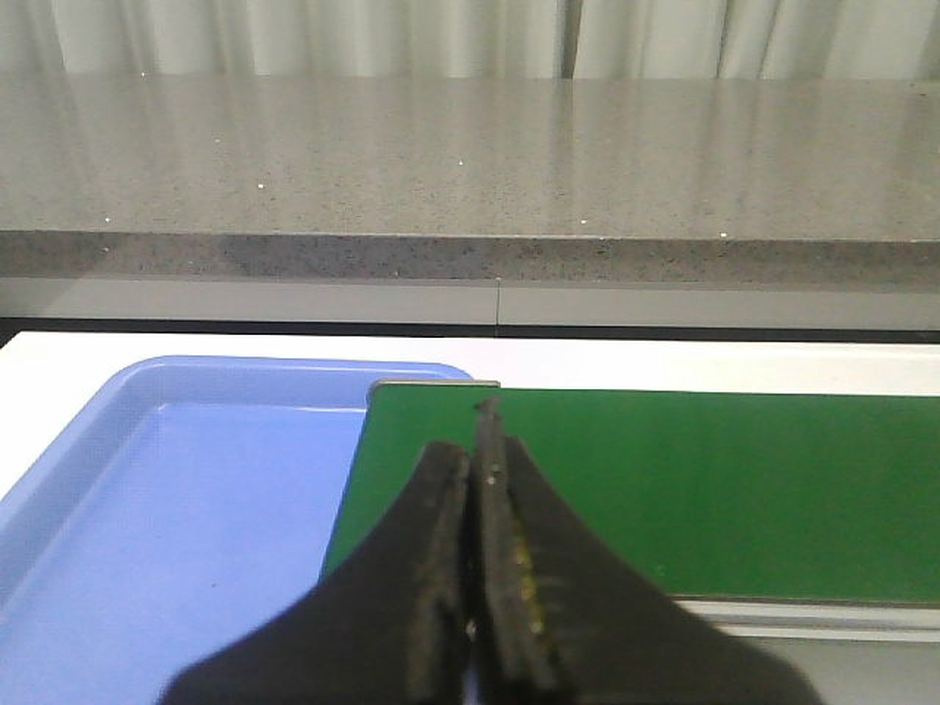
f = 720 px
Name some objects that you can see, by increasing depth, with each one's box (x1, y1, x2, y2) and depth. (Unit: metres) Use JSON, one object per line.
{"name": "green board", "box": [325, 385, 940, 604], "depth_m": 0.354}
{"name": "blue plastic tray", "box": [0, 357, 467, 705], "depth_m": 0.440}

